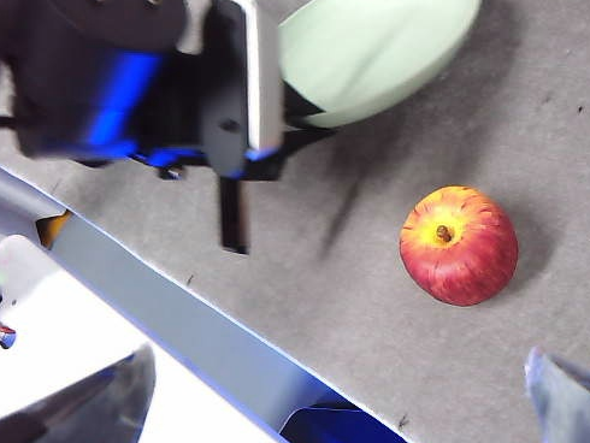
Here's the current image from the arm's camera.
the apple z distance from camera:
313 mm
required lateral move for the plate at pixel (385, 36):
right
the apple side-to-side offset from the fingertips:
66 mm to the right
tool tip to the plate along axis:
325 mm
